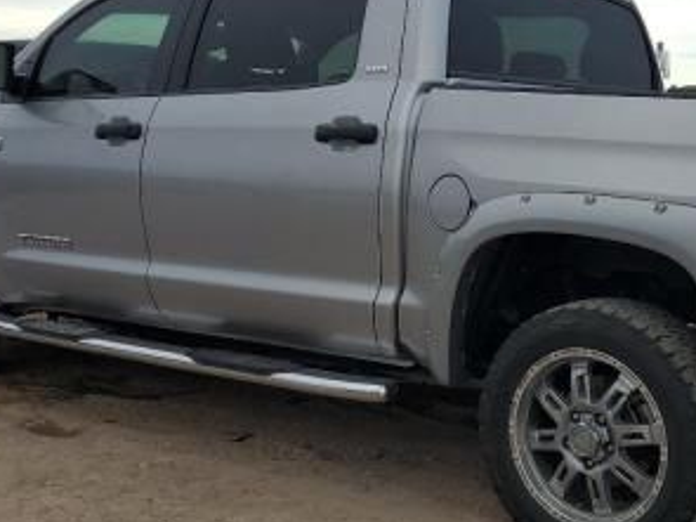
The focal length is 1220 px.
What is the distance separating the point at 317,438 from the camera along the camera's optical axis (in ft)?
17.1

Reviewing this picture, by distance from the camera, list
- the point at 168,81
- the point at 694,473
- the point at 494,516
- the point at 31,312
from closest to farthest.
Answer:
the point at 694,473 < the point at 494,516 < the point at 168,81 < the point at 31,312

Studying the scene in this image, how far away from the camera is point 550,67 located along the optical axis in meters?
4.73

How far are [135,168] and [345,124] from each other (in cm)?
117

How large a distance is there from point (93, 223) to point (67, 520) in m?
1.43

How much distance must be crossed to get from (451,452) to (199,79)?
1.81 metres

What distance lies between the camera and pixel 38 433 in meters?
5.33

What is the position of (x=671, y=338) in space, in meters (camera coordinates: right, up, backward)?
(0.94, -0.23, -3.46)

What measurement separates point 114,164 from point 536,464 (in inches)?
88.5

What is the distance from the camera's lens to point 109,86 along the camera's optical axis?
17.5ft

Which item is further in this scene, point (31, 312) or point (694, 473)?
point (31, 312)

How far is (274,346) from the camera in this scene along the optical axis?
15.4 feet

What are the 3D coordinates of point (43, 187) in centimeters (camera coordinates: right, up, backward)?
(-130, 31, -546)

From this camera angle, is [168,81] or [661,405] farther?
[168,81]

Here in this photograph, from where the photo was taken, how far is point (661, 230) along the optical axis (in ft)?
11.1

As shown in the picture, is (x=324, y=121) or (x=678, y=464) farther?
(x=324, y=121)

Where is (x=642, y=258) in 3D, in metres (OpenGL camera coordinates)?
(0.92, 0.01, -3.75)

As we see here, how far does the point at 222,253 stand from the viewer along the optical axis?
185 inches

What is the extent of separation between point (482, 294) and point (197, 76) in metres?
1.64

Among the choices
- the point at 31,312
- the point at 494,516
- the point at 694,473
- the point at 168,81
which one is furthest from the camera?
the point at 31,312

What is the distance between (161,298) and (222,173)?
64 centimetres

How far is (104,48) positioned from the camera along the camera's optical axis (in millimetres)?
5458

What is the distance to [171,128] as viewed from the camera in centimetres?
488
